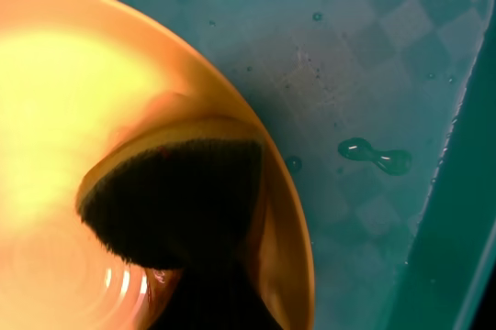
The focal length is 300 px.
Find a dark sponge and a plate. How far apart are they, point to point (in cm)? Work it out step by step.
Dark sponge: pixel (175, 202), depth ≈ 9.9 cm
Plate: pixel (24, 137), depth ≈ 10.7 cm
Gap across the image ≈ 6.0 cm
Depth gap = 10.7 - 9.9 = 0.8 cm
Straight-line distance = √(gap across the image² + depth gap²) = √(6.0² + 0.8²) = 6.1 cm
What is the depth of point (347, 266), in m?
0.106
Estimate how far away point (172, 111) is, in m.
0.102
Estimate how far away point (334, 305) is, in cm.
10.9
